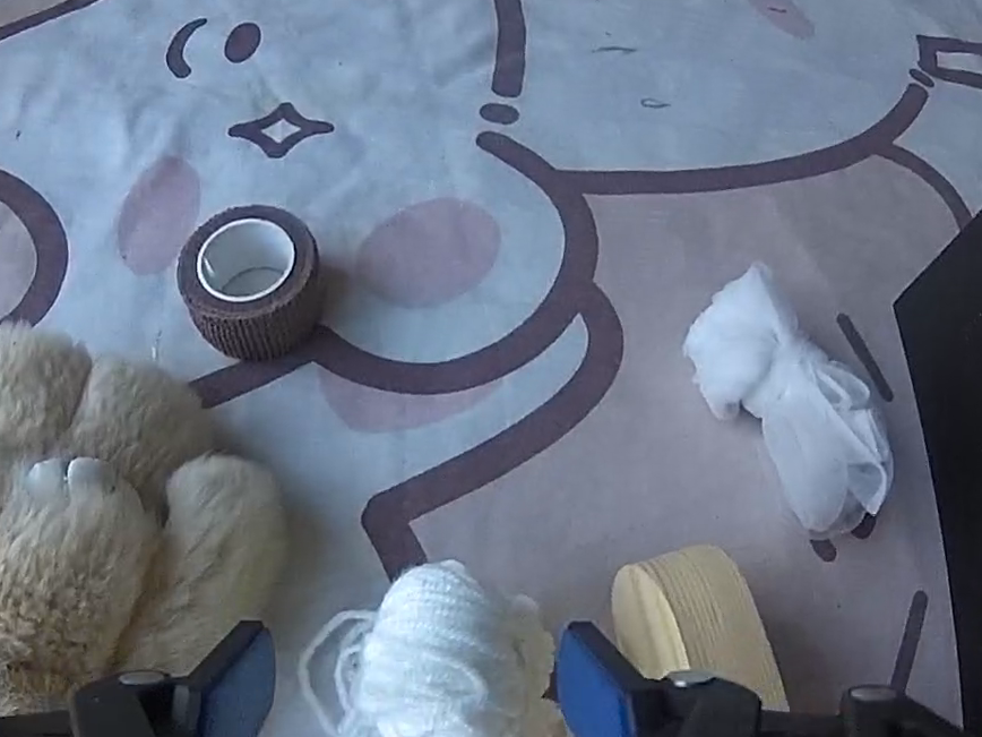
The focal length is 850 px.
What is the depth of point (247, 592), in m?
0.202
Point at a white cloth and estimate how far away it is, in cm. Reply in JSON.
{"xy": [748, 351], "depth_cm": 23.7}
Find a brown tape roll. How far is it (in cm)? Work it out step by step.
Position in the image: (251, 275)
Opposite edges: (182, 295), (320, 272)
Size in the image = √((320 - 182)² + (295 - 272)²) = 140 px
Real size ≈ 4.1 cm
Distance from the camera = focal length · real size / size in the image = 850 · 4.1 / 140 = 24.9 cm
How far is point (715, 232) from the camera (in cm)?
28.1
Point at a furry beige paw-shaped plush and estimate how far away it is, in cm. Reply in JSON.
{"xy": [44, 525], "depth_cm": 16.5}
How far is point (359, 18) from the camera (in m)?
0.304
